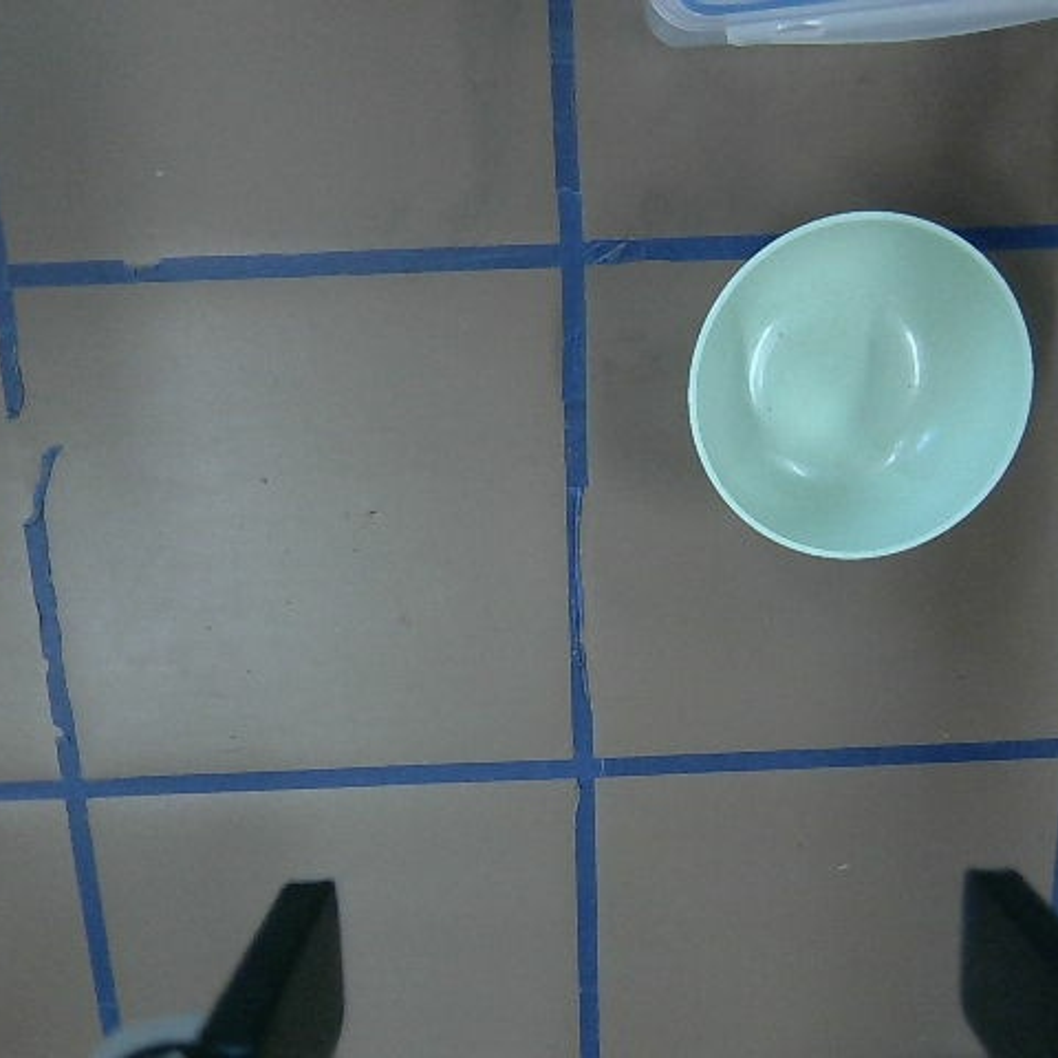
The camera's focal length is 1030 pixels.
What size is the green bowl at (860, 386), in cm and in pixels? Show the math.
Actual span ≈ 13.5 cm
Opposite edges: (735, 510), (986, 259)
Span in the image = √((986 - 735)² + (510 - 259)²) = 355 px
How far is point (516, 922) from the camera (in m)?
0.511
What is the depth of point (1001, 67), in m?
0.424
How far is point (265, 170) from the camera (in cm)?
42.8
